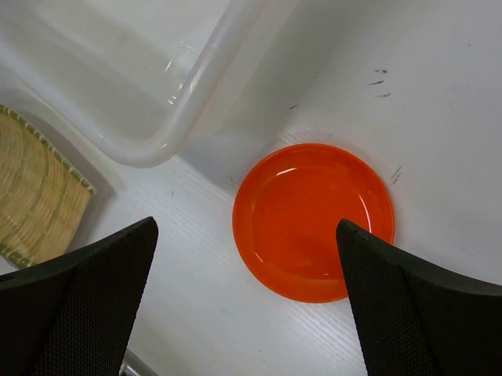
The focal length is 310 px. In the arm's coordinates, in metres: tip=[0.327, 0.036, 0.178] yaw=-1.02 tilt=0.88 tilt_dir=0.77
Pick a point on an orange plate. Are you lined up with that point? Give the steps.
Orange plate: pixel (293, 199)
Where the gripper would land if lowered straight down: (293, 202)
Error right in the image ≈ 0.001 m
Error up in the image ≈ 0.004 m
Image right, in the arm's axes = (cos(yaw), sin(yaw)) = (cos(-1.02), sin(-1.02)) = (0.523, -0.852)
Image up, in the arm's axes = (-sin(yaw), cos(yaw)) = (0.852, 0.523)
Move = error right * image right + error up * image up = 0.001 * (0.523, -0.852) + 0.004 * (0.852, 0.523) = (0.004, 0.001) m
Target = tip + move = (0.327, 0.036) + (0.004, 0.001) = (0.331, 0.037) m
Distance to move = sqrt(0.004^2 + 0.001^2) = 0.004 m
Lined up (within 0.02 m)? 0.004 < 0.02, so yes
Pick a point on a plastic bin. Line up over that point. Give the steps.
Plastic bin: pixel (129, 70)
Where the gripper would land if lowered straight down: (293, 202)
Error right in the image ≈ -0.188 m
Error up in the image ≈ 0.147 m
Image right, in the arm's axes = (cos(yaw), sin(yaw)) = (cos(-1.02), sin(-1.02)) = (0.523, -0.852)
Image up, in the arm's axes = (-sin(yaw), cos(yaw)) = (0.852, 0.523)
Move = error right * image right + error up * image up = -0.188 * (0.523, -0.852) + 0.147 * (0.852, 0.523) = (0.027, 0.237) m
Target = tip + move = (0.327, 0.036) + (0.027, 0.237) = (0.354, 0.273) m
Distance to move = sqrt(0.027^2 + 0.237^2) = 0.239 m
Lined up to begin with (within 0.02 m)? 0.239 >= 0.02, so no
